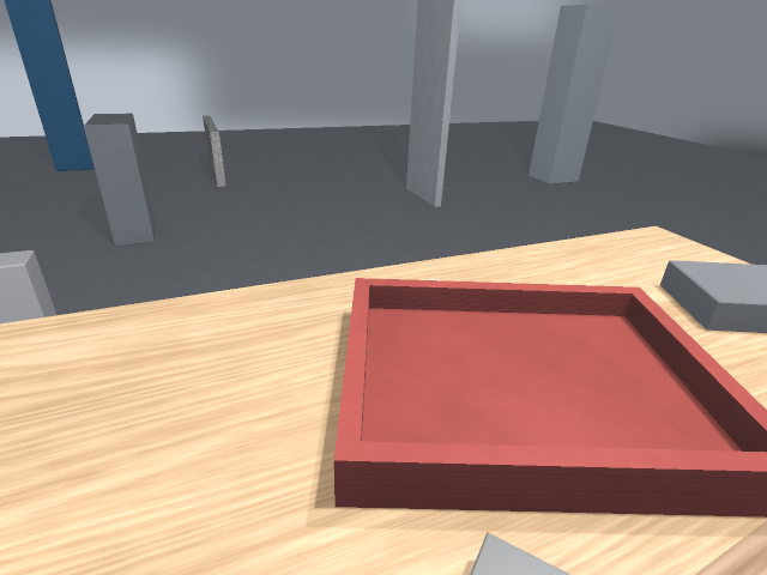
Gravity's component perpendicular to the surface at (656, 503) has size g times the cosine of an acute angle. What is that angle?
90 degrees.
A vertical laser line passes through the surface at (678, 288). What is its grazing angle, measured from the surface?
0 degrees.
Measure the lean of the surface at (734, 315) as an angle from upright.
0 degrees.
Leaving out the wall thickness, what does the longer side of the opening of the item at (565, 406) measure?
13 centimetres.
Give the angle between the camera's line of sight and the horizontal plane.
28 degrees.
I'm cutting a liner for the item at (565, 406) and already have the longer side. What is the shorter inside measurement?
10 centimetres.
